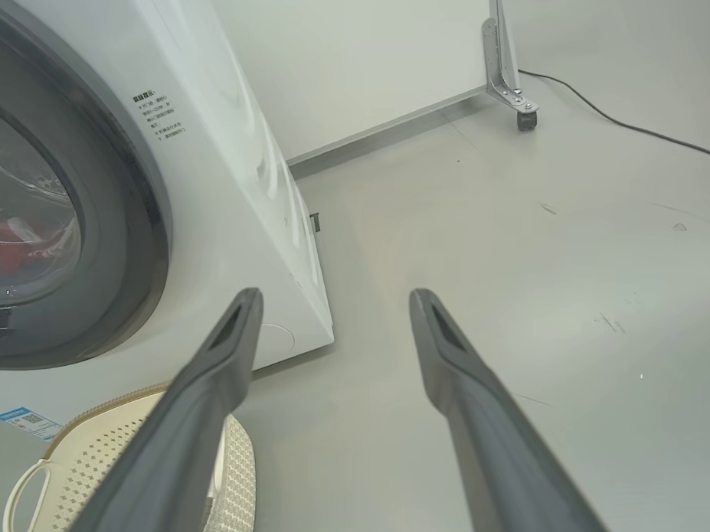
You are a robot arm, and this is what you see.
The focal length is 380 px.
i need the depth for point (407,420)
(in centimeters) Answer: 51.1 cm
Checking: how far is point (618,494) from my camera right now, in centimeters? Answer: 40.1 cm
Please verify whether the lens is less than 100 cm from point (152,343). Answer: yes
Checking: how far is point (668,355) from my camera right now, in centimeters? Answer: 48.7 cm
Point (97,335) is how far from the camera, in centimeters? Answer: 42.5 cm
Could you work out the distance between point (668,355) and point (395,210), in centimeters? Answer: 52.0 cm
